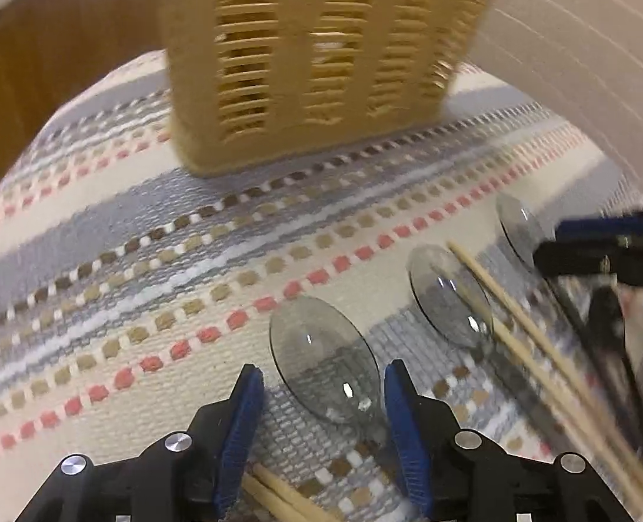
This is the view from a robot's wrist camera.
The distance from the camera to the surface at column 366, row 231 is 7.0 inches.
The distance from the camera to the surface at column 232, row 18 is 4.7 inches.
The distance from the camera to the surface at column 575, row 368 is 5.9 inches.
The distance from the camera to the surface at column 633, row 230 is 4.7 inches.
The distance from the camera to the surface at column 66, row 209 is 6.2 inches.
